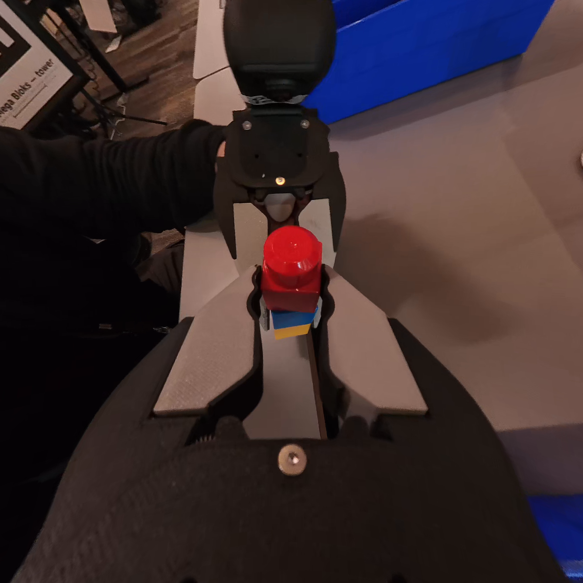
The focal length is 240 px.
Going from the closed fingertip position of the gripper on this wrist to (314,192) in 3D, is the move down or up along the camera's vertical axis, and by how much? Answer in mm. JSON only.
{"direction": "up", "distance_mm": 59}

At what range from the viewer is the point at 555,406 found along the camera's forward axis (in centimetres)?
18.1

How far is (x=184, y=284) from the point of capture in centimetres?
32.4

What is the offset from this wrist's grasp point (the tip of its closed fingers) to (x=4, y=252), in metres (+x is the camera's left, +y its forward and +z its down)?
(0.335, 0.133, -0.031)

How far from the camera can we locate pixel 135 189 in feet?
1.076

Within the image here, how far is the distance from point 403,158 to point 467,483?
1.098 feet

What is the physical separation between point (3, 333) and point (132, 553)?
0.371 m

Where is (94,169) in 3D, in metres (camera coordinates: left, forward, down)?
(0.263, 0.327, -0.163)

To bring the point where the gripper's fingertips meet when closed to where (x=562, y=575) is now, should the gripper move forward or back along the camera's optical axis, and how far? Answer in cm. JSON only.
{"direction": "back", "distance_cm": 11.3}

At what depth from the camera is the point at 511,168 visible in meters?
0.254

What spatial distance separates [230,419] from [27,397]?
0.364 metres

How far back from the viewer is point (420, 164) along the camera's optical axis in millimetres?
288

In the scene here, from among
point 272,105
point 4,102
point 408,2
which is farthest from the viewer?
point 4,102

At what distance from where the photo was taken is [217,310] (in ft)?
0.318

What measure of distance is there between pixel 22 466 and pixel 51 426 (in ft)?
0.131

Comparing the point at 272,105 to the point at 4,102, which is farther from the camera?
the point at 4,102

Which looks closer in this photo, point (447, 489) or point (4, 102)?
point (447, 489)

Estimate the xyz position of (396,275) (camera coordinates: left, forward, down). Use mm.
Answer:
(-107, 249, -17)

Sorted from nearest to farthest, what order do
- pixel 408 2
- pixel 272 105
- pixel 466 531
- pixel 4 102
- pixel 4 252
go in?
1. pixel 466 531
2. pixel 272 105
3. pixel 408 2
4. pixel 4 252
5. pixel 4 102

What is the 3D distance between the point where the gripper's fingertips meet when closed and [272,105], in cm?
11.3

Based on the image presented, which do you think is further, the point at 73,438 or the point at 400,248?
the point at 73,438

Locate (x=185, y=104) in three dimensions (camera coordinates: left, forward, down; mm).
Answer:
(854, 1980, -1510)

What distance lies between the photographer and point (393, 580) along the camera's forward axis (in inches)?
1.46

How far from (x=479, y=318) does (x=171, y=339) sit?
244 millimetres

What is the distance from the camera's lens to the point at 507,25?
0.268 meters

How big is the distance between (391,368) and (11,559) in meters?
0.447

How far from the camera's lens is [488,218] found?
24.3 cm
